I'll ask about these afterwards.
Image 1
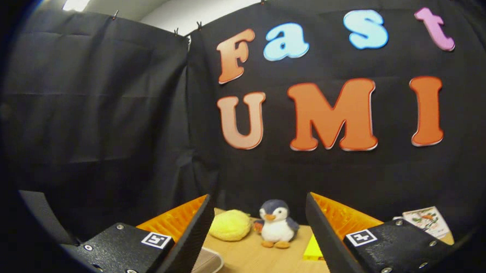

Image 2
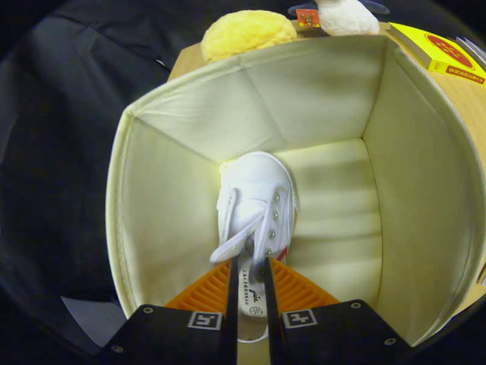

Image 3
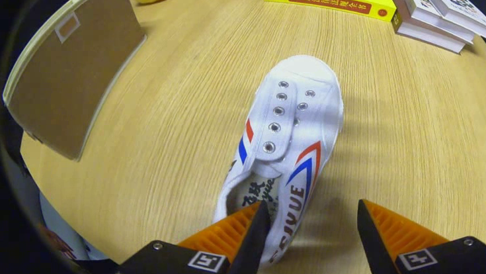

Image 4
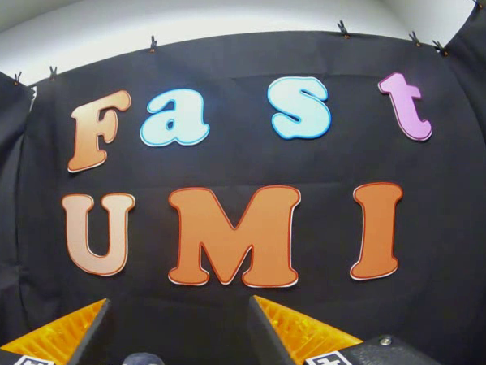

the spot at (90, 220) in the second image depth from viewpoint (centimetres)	56.6
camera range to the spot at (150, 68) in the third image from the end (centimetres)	60.7
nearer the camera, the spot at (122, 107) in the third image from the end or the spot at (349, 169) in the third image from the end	spot at (349, 169) in the third image from the end
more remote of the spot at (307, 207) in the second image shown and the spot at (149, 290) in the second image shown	spot at (307, 207) in the second image shown
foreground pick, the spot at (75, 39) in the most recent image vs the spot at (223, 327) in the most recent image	spot at (223, 327) in the most recent image
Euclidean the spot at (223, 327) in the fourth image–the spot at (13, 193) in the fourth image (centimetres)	102.7
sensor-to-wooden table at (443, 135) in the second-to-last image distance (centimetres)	18.1
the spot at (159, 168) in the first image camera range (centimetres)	105.0
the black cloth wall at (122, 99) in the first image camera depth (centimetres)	87.1
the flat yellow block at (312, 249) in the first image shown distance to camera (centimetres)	42.2
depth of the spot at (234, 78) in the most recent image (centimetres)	81.3
